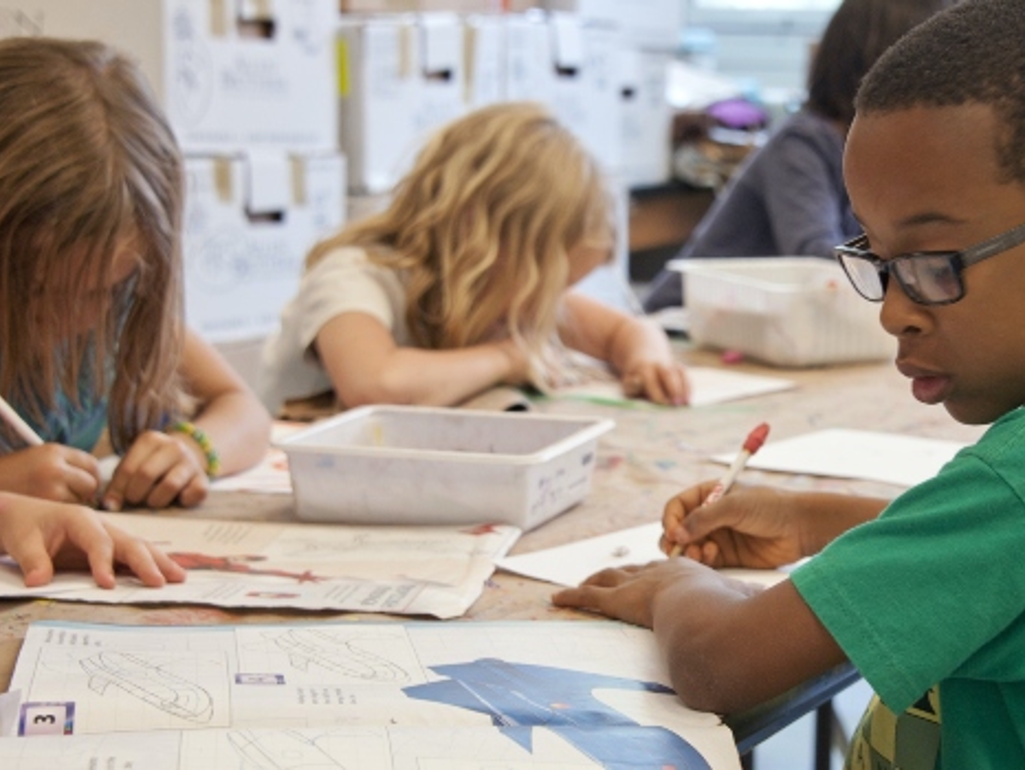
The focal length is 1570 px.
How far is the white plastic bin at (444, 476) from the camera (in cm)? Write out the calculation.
Opposite edges: (276, 443), (596, 456)
True span ≈ 24.0 cm
Span in the image = √((596 - 276)² + (456 - 443)²) = 320 px
Depth = focal length × true span / span in the image = 1570 × 24.0 / 320 = 117.8 cm
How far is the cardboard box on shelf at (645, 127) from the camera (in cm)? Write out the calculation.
Opposite edges: (642, 49), (646, 187)
True span ≈ 36.9 cm
Span in the image = √((646 - 642)² + (187 - 49)²) = 138 px
Depth = focal length × true span / span in the image = 1570 × 36.9 / 138 = 419.8 cm
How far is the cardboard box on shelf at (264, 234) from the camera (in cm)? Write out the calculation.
Opposite edges: (259, 150), (259, 338)
True span ≈ 34.2 cm
Span in the image = 338 - 150 = 188 px
Depth = focal length × true span / span in the image = 1570 × 34.2 / 188 = 285.6 cm
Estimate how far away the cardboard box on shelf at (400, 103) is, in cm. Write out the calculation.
Opposite edges: (382, 16), (382, 194)
True span ≈ 36.5 cm
Span in the image = 194 - 16 = 178 px
Depth = focal length × true span / span in the image = 1570 × 36.5 / 178 = 321.9 cm
